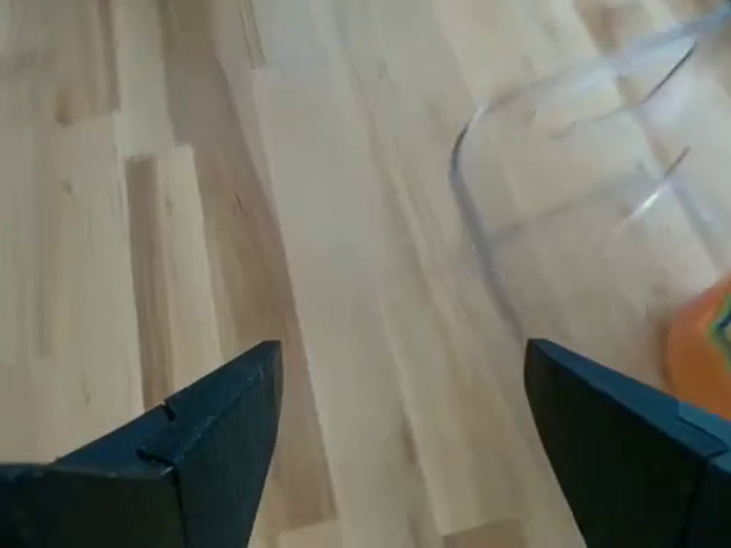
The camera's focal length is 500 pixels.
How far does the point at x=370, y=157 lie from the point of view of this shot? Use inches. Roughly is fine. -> 12 in or so.
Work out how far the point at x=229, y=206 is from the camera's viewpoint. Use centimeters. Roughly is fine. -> I'd say 30 cm.
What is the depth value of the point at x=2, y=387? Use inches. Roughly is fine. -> About 10 in from the camera.
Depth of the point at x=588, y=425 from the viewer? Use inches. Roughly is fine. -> It's roughly 3 in from the lens.
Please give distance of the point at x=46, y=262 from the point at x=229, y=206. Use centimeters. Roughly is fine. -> The distance is about 11 cm.
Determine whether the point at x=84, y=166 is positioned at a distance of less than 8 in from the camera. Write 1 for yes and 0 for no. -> 0
